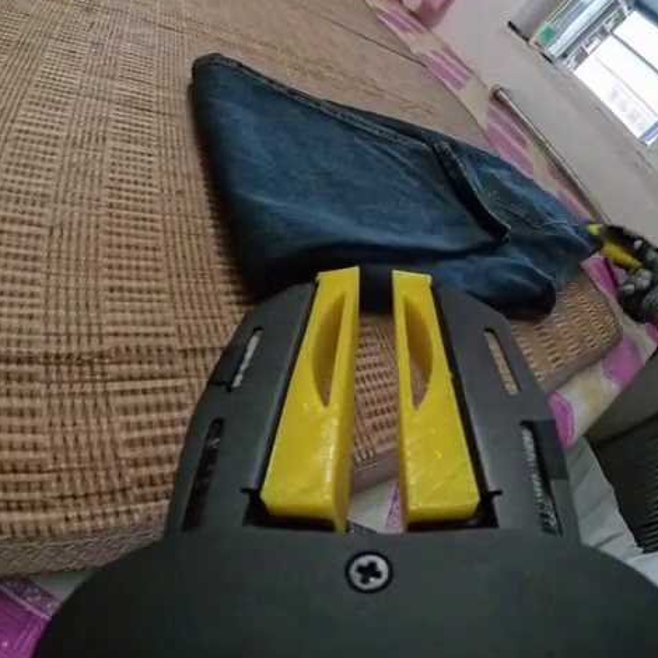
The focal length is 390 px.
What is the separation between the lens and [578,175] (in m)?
1.15

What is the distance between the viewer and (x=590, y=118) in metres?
1.09

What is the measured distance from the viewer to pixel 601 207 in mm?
1077

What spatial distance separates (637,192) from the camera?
1015 millimetres

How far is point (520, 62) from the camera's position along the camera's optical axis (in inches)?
49.05

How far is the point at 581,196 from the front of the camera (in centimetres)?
108.1

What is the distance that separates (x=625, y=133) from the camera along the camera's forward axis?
1004 mm

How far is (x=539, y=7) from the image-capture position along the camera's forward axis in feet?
3.81

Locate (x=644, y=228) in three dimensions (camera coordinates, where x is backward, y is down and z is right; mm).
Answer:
(-1007, -304, 1046)

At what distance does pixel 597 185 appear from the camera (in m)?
1.11

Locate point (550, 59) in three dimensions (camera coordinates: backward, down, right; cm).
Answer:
(-117.6, -107.7, 88.2)

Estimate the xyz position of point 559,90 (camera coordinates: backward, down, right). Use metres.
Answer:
(-1.150, -0.900, 0.870)
